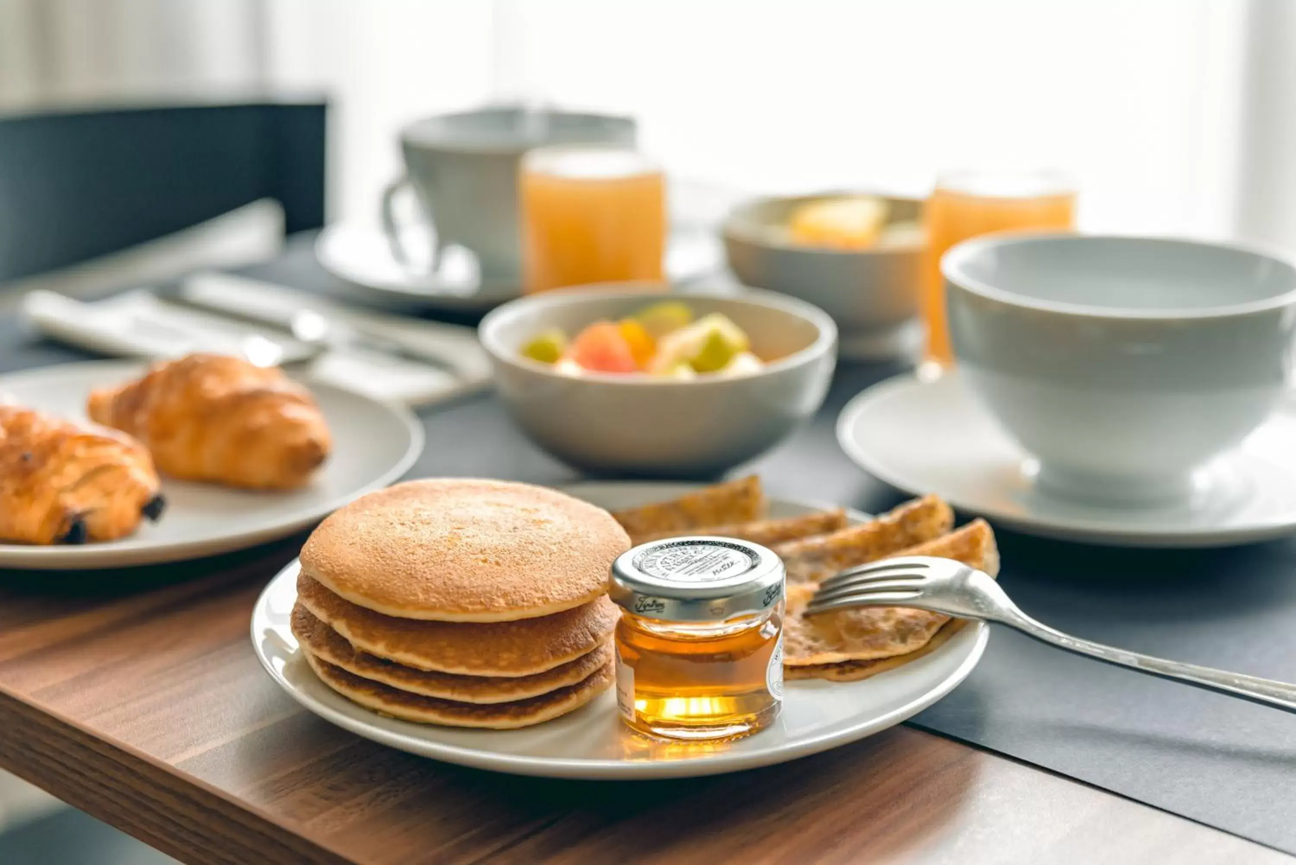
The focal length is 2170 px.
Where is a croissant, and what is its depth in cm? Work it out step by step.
Location: (220, 421)
Edge pixels: (91, 395), (327, 443)
Size in the image = √((327 − 91)² + (443 − 395)²) = 241 px
True size ≈ 8.4 cm
Depth = focal length × true size / size in the image = 2170 × 8.4 / 241 = 75.6 cm
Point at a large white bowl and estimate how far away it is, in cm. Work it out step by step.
Location: (661, 403)
Edge pixels: (498, 385), (827, 385)
Size in the image = 827 − 498 = 329 px
True size ≈ 11.6 cm
Depth = focal length × true size / size in the image = 2170 × 11.6 / 329 = 76.5 cm
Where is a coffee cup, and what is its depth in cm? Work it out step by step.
Location: (484, 176)
Edge pixels: (388, 236), (626, 117)
Size in the image = √((626 − 388)² + (236 − 117)²) = 266 px
True size ≈ 12.9 cm
Depth = focal length × true size / size in the image = 2170 × 12.9 / 266 = 105.2 cm
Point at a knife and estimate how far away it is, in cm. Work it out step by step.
Location: (328, 322)
Edge pixels: (183, 285), (486, 373)
Size in the image = √((486 − 183)² + (373 − 285)²) = 316 px
True size ≈ 14.1 cm
Depth = focal length × true size / size in the image = 2170 × 14.1 / 316 = 96.8 cm
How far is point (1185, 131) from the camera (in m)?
1.279
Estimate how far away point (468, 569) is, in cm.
58.8
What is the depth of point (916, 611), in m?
0.626
